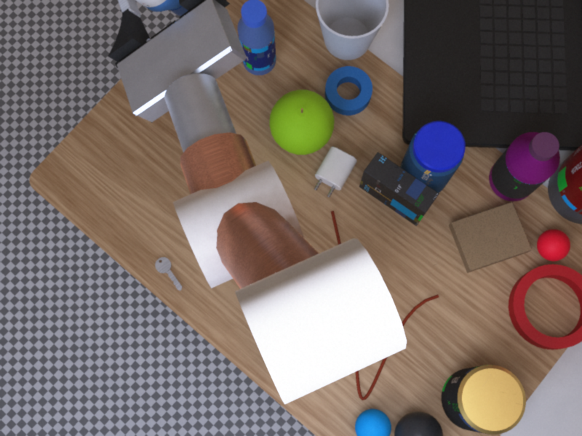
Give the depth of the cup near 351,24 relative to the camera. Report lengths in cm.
107.7 cm.
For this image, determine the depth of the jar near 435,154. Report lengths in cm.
91.0 cm.
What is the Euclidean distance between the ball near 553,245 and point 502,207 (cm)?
7.8 cm.
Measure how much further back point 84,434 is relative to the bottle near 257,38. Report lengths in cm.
63.7 cm.
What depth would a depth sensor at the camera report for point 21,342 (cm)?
164.2 cm.
